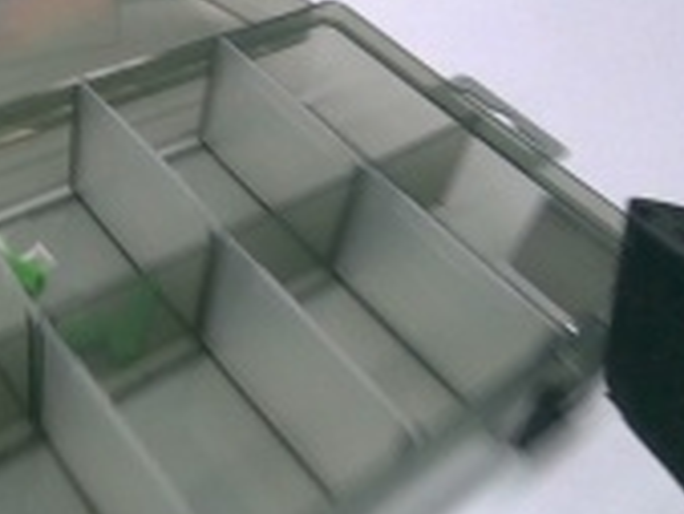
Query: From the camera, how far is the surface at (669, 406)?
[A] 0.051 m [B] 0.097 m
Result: B
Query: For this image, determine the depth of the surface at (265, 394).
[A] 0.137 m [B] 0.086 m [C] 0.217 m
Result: C
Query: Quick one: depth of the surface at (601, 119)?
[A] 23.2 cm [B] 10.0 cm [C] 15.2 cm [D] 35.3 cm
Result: D
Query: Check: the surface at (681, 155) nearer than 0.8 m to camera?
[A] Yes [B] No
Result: A
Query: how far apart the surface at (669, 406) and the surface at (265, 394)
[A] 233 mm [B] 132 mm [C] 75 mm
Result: B
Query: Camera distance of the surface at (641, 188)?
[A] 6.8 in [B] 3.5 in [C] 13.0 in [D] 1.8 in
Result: C
